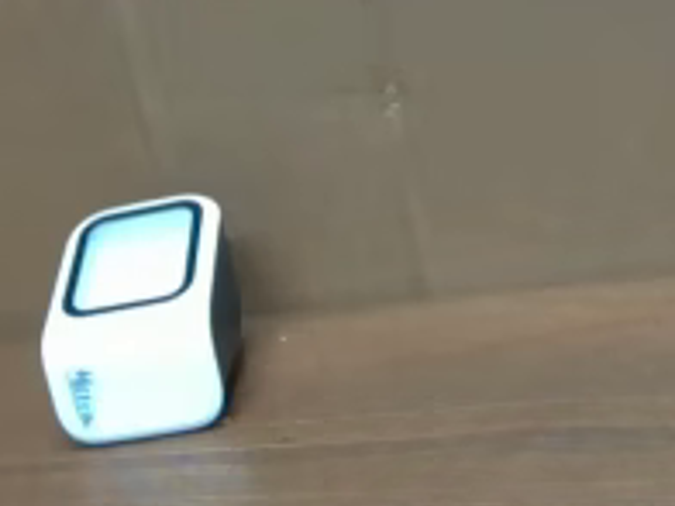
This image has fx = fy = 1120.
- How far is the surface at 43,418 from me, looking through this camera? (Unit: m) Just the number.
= 0.617
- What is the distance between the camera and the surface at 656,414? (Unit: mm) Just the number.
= 478
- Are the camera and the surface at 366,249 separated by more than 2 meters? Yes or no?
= No
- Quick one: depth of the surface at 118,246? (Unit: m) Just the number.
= 0.604
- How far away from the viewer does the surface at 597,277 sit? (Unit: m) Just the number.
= 0.623
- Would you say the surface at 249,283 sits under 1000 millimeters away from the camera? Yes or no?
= Yes
